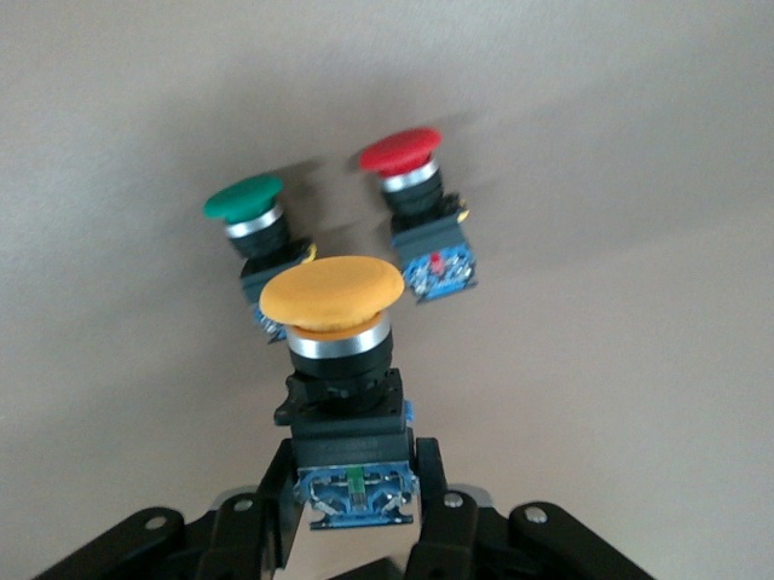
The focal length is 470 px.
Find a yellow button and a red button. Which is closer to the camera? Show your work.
Yellow button: at (335, 297), depth ≈ 12.2 cm
Red button: at (399, 151), depth ≈ 20.3 cm
Compare the depths: 12.2 < 20.3
Closer to the camera: yellow button
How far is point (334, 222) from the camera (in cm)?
24.7
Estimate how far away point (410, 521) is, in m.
0.14
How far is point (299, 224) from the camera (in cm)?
24.7
